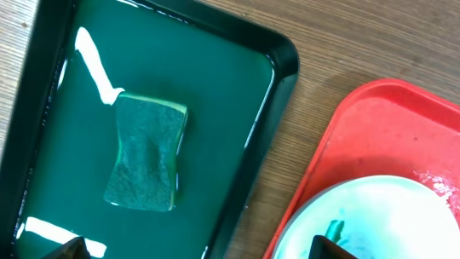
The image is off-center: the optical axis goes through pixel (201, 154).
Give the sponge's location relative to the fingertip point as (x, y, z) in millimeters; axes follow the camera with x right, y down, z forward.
[-41, -35, 126]

